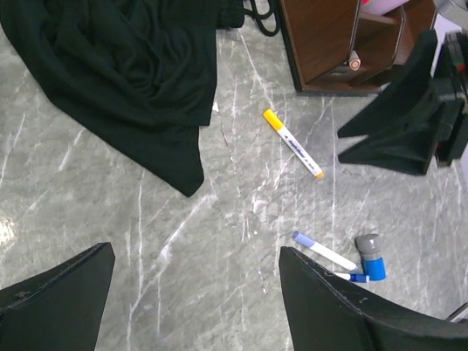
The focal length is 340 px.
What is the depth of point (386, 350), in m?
0.061
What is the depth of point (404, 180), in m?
0.606
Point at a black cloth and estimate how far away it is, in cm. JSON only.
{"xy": [127, 65], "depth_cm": 32.3}
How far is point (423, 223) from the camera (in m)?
0.618
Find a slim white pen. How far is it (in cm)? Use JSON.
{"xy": [300, 237], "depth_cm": 44.5}
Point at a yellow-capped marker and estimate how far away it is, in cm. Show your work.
Pixel: (269, 115)
Opposite edges: (265, 111), (321, 177)
Span in the image = √((321 − 265)² + (177 − 111)²) = 87 px
Physical span ≈ 12.4 cm
Distance = focal length × physical span ÷ span in the image = 340 × 12.4 ÷ 87 = 48.5 cm
